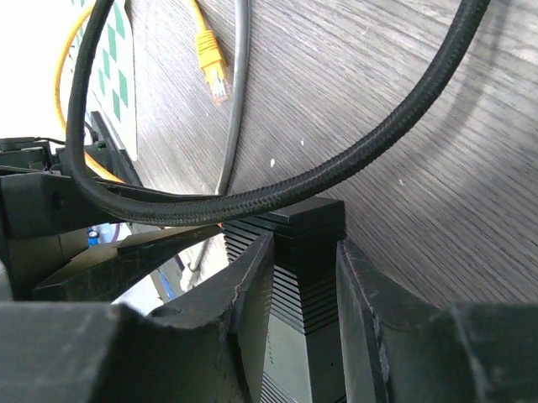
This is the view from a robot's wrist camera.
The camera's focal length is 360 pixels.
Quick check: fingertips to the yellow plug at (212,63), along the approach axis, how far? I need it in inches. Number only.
4.1
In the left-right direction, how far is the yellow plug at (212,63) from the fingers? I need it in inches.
left: 2.1
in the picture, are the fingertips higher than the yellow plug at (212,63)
no
